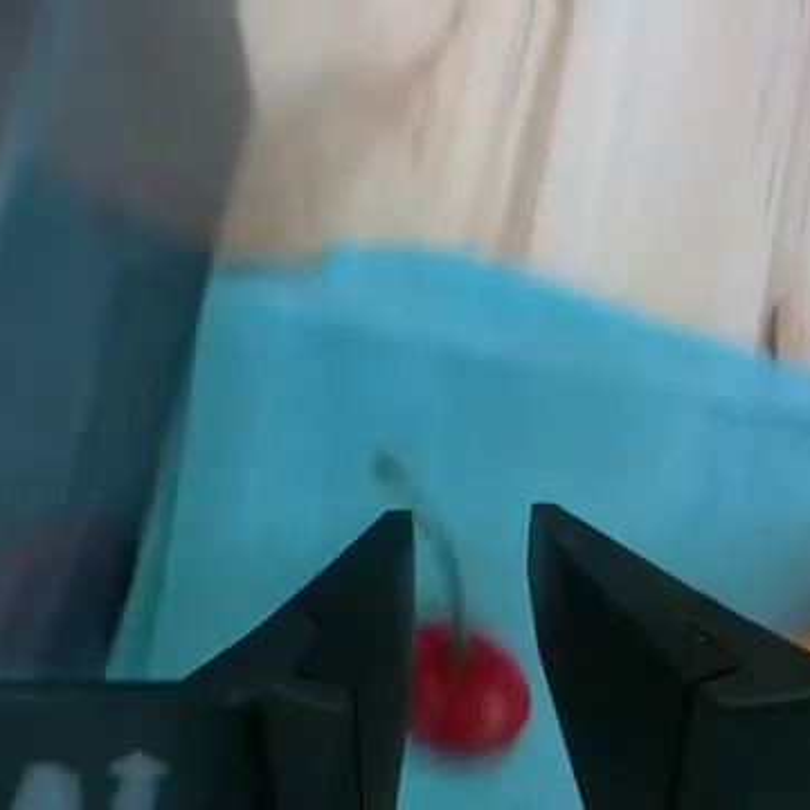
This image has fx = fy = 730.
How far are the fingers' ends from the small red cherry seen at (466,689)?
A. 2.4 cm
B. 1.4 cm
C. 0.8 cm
A
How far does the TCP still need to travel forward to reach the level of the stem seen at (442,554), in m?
0.011 m
